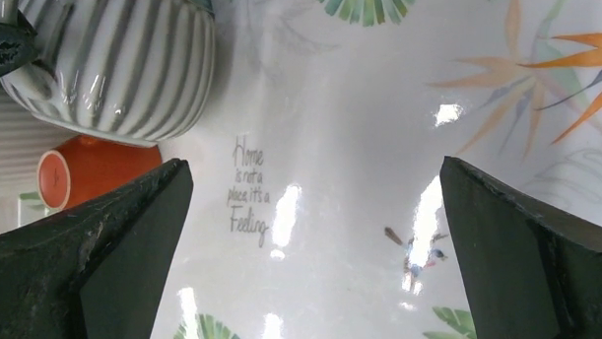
Approach-axis distance from fingertips to the orange cup @ (90, 165), please. Use mm. Leave out the unit. 60
What distance lies between the leaf-print tray @ (481, 16) and the tips of the gripper (mm)? Leave out the unit. 107
Determine the left-right offset of the orange cup @ (90, 165) from the fingertips. Use mm. 140 left
how far is the hand from the striped mug @ (115, 81) at the finger tips
Use mm. Leave out the unit. 105
